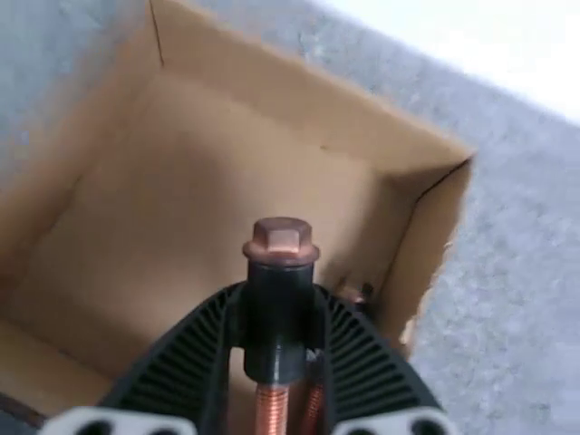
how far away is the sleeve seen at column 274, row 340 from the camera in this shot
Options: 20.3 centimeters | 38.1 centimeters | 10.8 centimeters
10.8 centimeters
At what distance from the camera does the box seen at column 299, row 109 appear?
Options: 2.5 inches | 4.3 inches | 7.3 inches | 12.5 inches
7.3 inches
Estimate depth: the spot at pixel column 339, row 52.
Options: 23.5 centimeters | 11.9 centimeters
23.5 centimeters
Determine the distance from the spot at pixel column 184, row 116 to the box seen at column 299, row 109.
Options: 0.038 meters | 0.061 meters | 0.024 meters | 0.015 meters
0.061 meters
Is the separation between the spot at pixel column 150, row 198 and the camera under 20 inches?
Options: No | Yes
Yes
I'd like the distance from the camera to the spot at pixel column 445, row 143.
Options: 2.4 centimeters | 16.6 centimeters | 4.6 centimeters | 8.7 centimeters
16.6 centimeters
